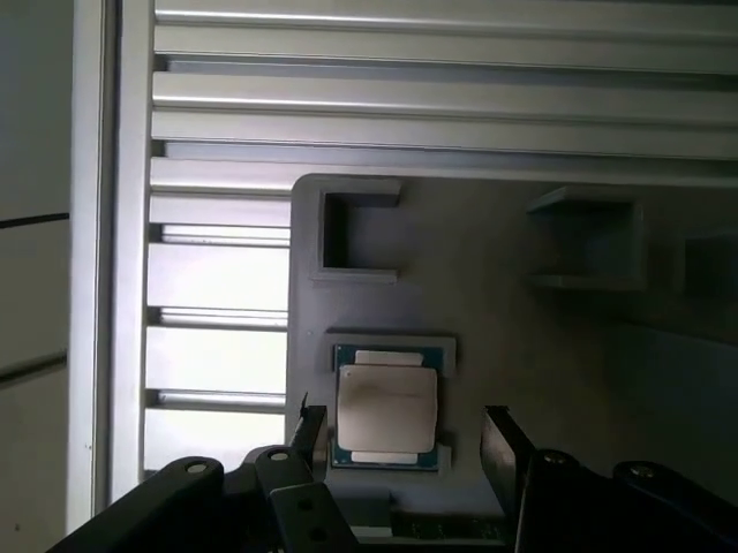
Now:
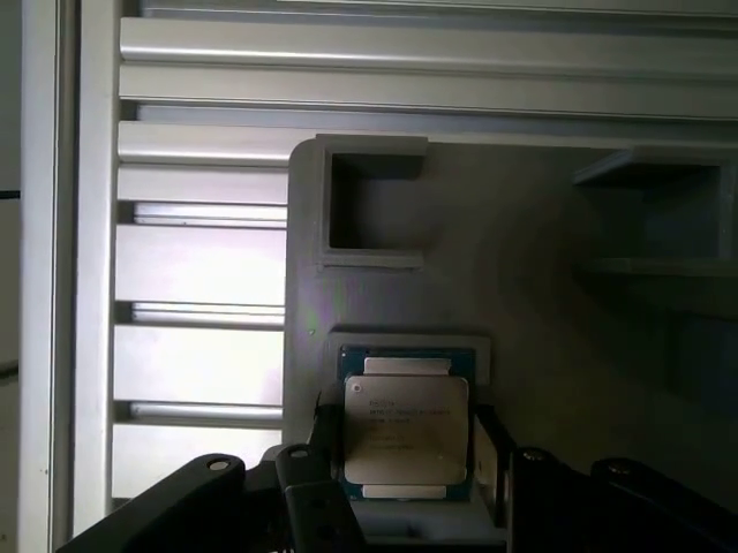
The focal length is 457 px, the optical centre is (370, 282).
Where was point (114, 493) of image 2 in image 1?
[146, 465]
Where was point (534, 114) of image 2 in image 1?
[495, 152]
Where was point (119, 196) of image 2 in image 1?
[150, 219]
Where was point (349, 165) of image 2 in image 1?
[341, 197]
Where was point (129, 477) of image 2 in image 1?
[159, 452]
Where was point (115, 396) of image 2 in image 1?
[147, 386]
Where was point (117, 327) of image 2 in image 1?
[148, 329]
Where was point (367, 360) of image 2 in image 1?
[357, 352]
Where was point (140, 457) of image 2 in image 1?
[167, 436]
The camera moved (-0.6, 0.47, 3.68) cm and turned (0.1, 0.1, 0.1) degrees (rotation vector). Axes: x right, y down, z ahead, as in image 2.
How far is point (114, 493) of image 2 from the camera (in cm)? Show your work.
In image 1: (146, 465)
Lens distortion: small
Without the rotation = (146, 465) rotated by (-0.1, -0.1, -0.1) degrees = (145, 466)
Shift in x = 145 − 114 = 31 px
Pixels from centre = 145 − 370 = -225 px
Depth = (focal length × move right − pixels from centre × move ahead) ÷ shift = (457 × (-0.6) − (-225) × 3.68) ÷ 31 = (-274.2 − (-828)) ÷ 31 = 553.8 ÷ 31 = 17.9 cm
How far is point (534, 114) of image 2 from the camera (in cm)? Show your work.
In image 1: (495, 152)
Lens distortion: small
Without the rotation = (495, 152) rotated by (-0.1, -0.1, -0.1) degrees = (494, 153)
Shift in x = 494 − 534 = -40 px
Pixels from centre = 494 − 370 = 124 px
Depth = (focal length × move right − pixels from centre × move ahead) ÷ shift = (457 × (-0.6) − 124 × 3.68) ÷ (-40) = (-274.2 − 456.32) ÷ (-40) = -730.52 ÷ (-40) = 18.3 cm
